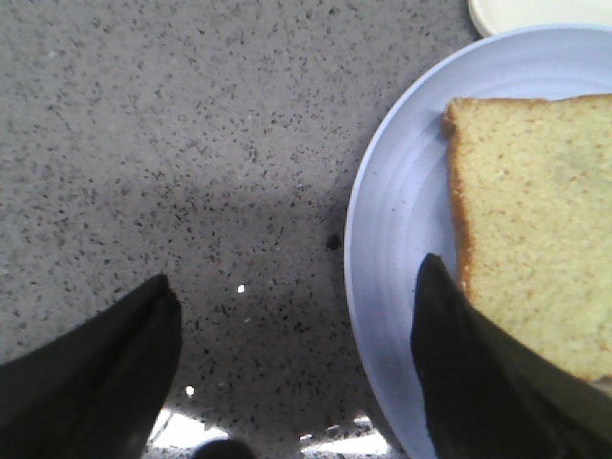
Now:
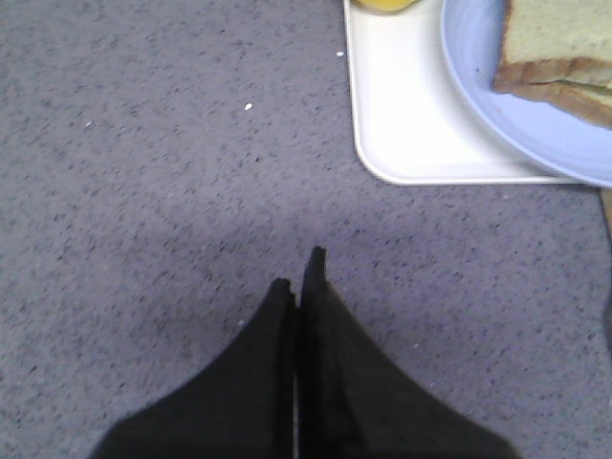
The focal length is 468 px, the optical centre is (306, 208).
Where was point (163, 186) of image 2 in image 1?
[200, 28]
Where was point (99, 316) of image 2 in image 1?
[101, 185]
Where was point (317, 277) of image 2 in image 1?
on the gripper
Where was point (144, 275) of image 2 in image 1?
[168, 140]
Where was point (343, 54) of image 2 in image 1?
out of view
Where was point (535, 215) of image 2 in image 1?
out of view
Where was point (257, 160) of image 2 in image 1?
[331, 9]
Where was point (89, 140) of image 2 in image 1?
out of view
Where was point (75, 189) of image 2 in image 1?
[80, 17]
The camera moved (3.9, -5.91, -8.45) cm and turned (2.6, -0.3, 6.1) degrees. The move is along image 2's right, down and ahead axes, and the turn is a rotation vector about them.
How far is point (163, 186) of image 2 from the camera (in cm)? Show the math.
Same point in image 1: (200, 28)
Lens distortion: small
Corrected for the turn = (200, 28) rotated by (-2.6, 0.3, -6.1) degrees = (187, 64)
Disparity in y = 64 - 186 = -122 px
Pixels from centre = 64 - 208 = -144 px
Depth = (focal length × move down - pixels from centre × move ahead) / disparity = (468 × (-5.91) - (-144) × (-8.45)) / (-122) = (-2765.88 - 1216.8) / (-122) = -3982.68 / (-122) = 32.6 cm
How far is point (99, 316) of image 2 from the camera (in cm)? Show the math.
Same point in image 1: (101, 185)
Lens distortion: small
Corrected for the turn = (101, 185) rotated by (-2.6, 0.3, -6.1) degrees = (104, 228)
Disparity in y = 228 - 316 = -88 px
Pixels from centre = 228 - 208 = 20 px
Depth = (focal length × move down - pixels from centre × move ahead) / disparity = (468 × (-5.91) - 20 × (-8.45)) / (-88) = (-2765.88 - (-169)) / (-88) = -2596.88 / (-88) = 29.5 cm
